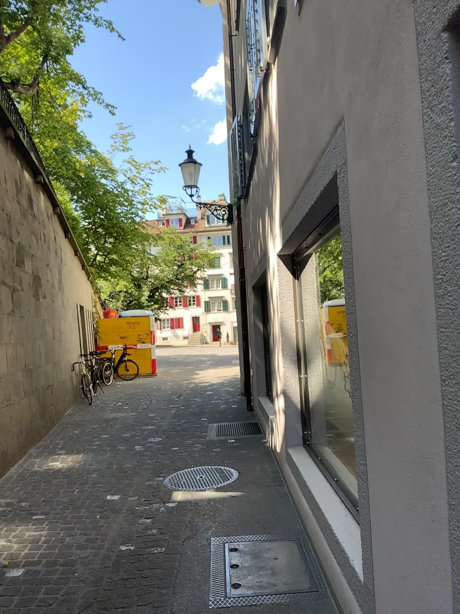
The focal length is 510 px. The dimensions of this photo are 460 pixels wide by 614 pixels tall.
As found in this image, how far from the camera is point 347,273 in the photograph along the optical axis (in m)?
2.12

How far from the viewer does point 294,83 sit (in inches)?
121

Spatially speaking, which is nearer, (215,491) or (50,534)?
(50,534)

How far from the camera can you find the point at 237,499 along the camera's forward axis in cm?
427

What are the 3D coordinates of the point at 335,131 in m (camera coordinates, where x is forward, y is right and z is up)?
(2.10, 0.43, 0.71)

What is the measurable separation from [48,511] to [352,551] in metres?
2.93

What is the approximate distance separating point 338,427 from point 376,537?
1.81 metres

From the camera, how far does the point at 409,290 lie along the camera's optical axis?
4.58 ft

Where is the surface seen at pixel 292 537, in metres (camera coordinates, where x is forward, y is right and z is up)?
(3.42, 0.41, -1.54)

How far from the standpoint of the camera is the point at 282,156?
13.1 ft

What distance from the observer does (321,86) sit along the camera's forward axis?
7.47ft

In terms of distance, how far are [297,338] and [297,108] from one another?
2.46 m

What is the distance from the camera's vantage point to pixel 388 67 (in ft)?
4.77

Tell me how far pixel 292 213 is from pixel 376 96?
5.82 ft

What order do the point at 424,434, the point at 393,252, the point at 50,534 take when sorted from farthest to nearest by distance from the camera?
the point at 50,534 → the point at 393,252 → the point at 424,434

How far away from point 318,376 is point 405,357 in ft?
9.64

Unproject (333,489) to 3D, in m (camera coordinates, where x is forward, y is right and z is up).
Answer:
(2.93, 0.58, -1.05)

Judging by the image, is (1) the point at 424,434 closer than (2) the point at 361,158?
Yes

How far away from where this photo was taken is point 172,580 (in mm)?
2990

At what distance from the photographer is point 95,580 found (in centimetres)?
308

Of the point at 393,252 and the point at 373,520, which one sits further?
the point at 373,520

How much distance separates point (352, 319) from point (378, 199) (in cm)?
57

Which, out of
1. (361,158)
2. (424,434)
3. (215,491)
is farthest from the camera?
(215,491)
